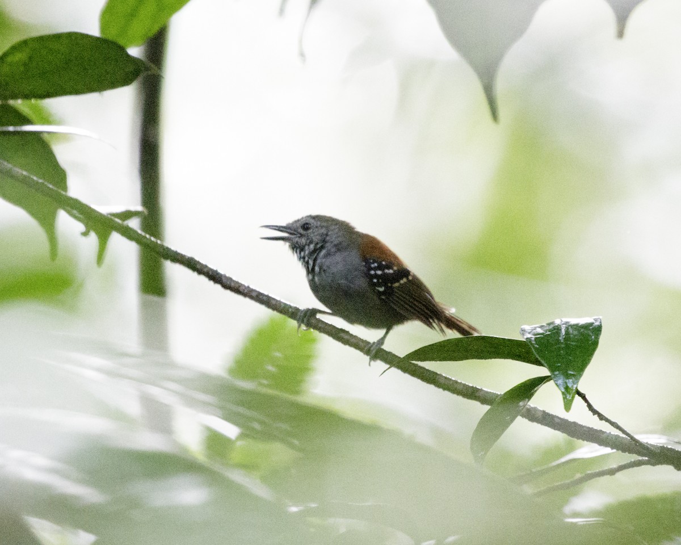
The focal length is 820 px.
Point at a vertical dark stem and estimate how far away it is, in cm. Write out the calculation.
Location: (152, 167)
Endpoints: (150, 294), (164, 26)
Size in pixels = √((164 - 150)² + (294 - 26)²) = 268 px
Physical size ≈ 16.0 cm
Distance = focal length · physical size / size in pixels = 820 · 16.0 / 268 = 49.0 cm
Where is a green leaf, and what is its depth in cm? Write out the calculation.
Location: (474, 350)
Endpoints: (404, 357), (530, 348)
Size in pixels = √((530 - 404)² + (357 - 348)²) = 126 px
Physical size ≈ 4.9 cm
Distance = focal length · physical size / size in pixels = 820 · 4.9 / 126 = 31.9 cm
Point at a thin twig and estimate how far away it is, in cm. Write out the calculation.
Location: (596, 476)
Endpoints: (534, 493), (660, 462)
Size in pixels = √((660 - 534)² + (493 - 462)²) = 130 px
Physical size ≈ 5.2 cm
Distance = focal length · physical size / size in pixels = 820 · 5.2 / 130 = 32.8 cm
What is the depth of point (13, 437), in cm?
23.6
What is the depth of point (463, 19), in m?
0.328
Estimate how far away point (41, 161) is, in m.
0.386
